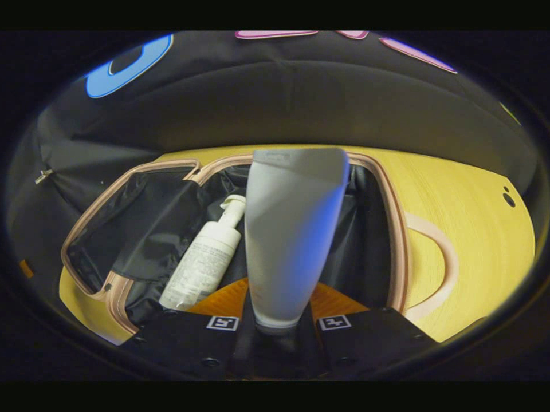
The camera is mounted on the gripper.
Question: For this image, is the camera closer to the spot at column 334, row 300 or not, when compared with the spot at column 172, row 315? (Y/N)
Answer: N

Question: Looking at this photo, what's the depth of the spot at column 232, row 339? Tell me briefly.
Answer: Maybe 4.7 cm.

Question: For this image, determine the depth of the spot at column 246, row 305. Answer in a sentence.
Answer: I'd estimate 8.5 cm.

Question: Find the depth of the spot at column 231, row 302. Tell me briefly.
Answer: Close to 8.7 cm.

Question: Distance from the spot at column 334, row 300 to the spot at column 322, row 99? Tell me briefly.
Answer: Looks like 40.6 cm.

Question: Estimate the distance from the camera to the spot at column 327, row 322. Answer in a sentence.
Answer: It's 6.1 cm away.

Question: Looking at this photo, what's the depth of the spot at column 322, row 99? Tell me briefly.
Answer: Roughly 29.9 cm.

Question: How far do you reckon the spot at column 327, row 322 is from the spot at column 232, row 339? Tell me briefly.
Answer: Around 4.5 cm, point to point.

